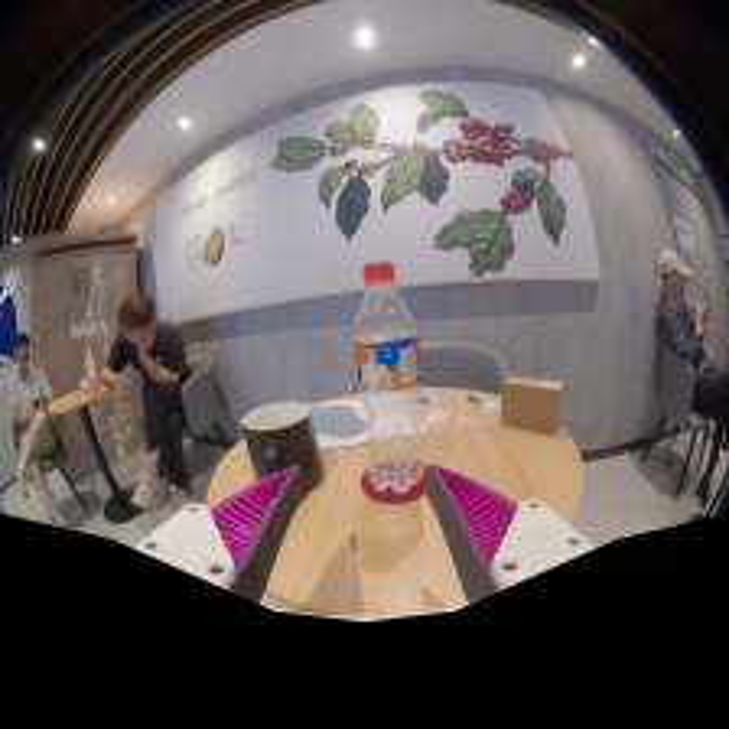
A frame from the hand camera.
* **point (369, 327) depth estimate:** 26.3 centimetres.
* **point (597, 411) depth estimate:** 121.8 centimetres.
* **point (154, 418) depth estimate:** 121.7 centimetres.
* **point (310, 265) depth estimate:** 142.3 centimetres.
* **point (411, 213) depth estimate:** 121.0 centimetres.
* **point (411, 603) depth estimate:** 16.4 centimetres.
